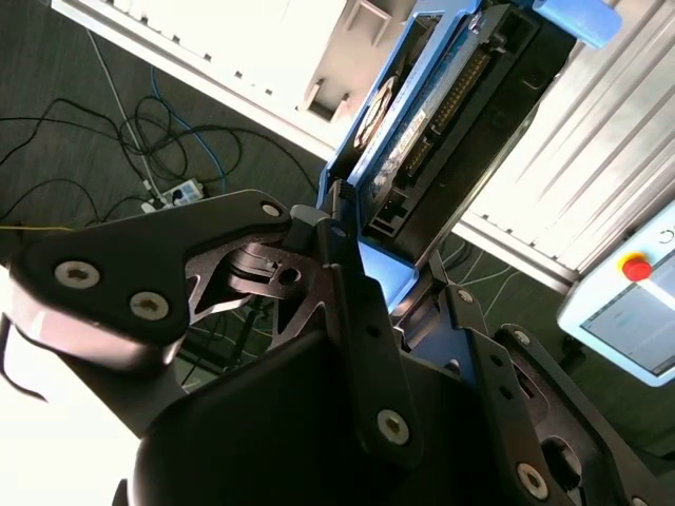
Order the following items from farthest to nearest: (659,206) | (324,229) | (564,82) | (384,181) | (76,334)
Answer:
(659,206) > (564,82) > (384,181) > (324,229) > (76,334)

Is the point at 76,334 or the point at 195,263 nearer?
the point at 76,334

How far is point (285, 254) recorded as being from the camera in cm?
11.2

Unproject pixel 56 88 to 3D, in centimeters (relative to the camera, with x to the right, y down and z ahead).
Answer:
(-90.7, -53.0, 134.1)

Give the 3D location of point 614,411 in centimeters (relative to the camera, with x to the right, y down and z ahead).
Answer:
(121.3, 69.9, 179.8)

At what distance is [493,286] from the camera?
1575mm

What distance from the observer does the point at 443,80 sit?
0.420ft

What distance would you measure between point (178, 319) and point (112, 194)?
165.1 centimetres

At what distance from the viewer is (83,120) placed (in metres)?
1.387

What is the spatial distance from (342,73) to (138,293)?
45.6 centimetres

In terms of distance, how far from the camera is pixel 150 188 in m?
1.481

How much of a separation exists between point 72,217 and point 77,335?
177.4 centimetres

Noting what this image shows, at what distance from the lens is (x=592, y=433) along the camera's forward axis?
0.325 ft

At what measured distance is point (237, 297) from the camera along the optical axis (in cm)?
11.6

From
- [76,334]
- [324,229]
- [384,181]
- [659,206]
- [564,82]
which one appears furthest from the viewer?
[659,206]

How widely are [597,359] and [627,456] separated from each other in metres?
1.893

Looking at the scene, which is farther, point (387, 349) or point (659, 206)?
point (659, 206)

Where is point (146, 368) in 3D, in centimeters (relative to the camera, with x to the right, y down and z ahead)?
(-3.0, 1.9, 6.6)

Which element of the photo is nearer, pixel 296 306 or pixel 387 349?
pixel 387 349

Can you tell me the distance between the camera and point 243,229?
9.8cm

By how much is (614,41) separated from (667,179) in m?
0.187

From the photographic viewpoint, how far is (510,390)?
0.093 meters

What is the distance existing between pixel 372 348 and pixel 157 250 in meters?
0.046
